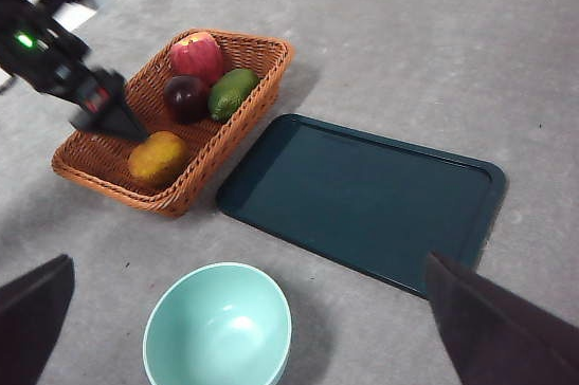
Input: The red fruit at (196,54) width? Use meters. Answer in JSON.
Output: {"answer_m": 0.07}
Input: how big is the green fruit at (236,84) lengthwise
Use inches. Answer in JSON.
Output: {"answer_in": 3}
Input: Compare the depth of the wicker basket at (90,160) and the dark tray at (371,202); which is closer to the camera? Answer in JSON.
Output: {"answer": "dark tray"}
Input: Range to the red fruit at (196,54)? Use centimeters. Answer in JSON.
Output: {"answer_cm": 62}
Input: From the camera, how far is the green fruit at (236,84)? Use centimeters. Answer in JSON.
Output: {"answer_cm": 59}
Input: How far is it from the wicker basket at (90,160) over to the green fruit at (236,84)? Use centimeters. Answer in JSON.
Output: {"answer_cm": 20}
